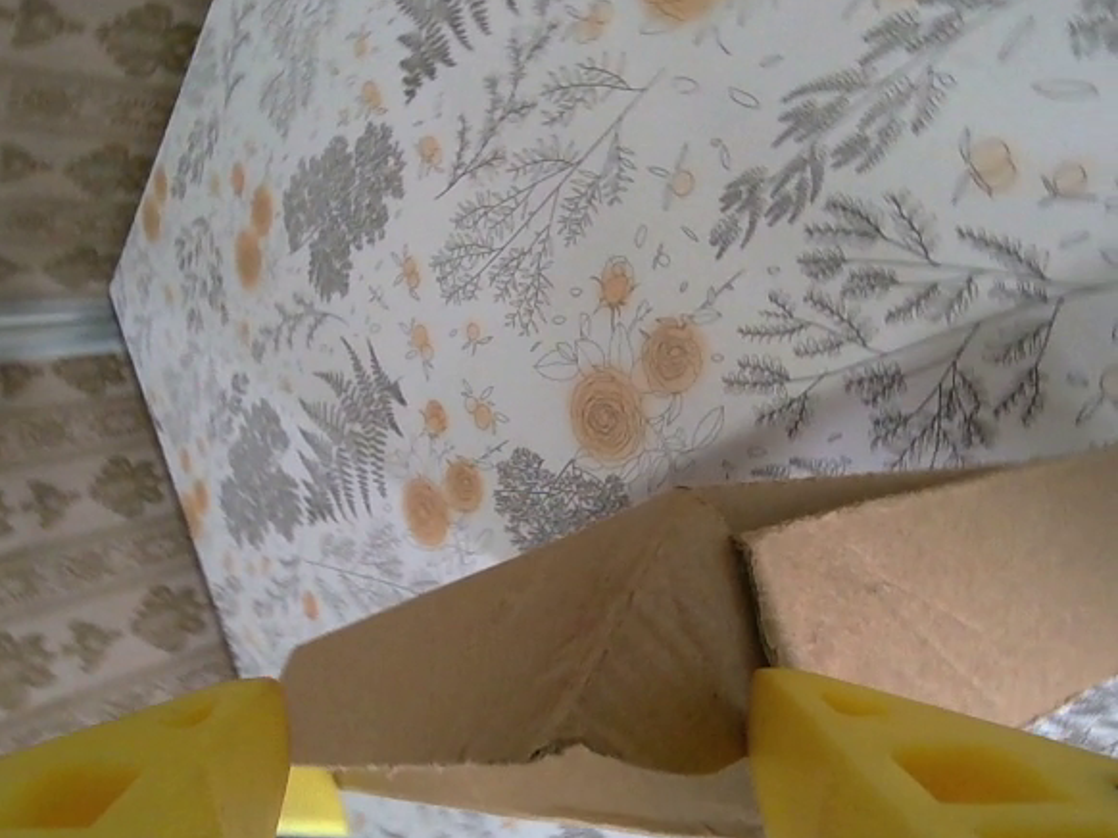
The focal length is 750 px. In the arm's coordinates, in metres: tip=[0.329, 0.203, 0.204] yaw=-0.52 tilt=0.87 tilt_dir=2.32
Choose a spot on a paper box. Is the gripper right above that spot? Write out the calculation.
Paper box: at (569, 683)
Spot straight below the gripper: (541, 701)
Error right in the picture ≈ 0.002 m
Error up in the picture ≈ 0.002 m
Picture right, in the arm's axes = (cos(yaw), sin(yaw)) = (cos(-0.52), sin(-0.52)) = (0.868, -0.497)
Picture up, in the arm's axes = (-sin(yaw), cos(yaw)) = (0.497, 0.868)
Move = error right × picture right + error up × picture up = 0.002 × (0.868, -0.497) + 0.002 × (0.497, 0.868) = (0.003, 0.001) m
Goal = tip + move = (0.329, 0.203) + (0.003, 0.001) = (0.332, 0.204) m
Length of the move = √(0.003² + 0.001²) = 0.003 m
Lined up (within 0.02 m)? 0.003 < 0.02, so yes
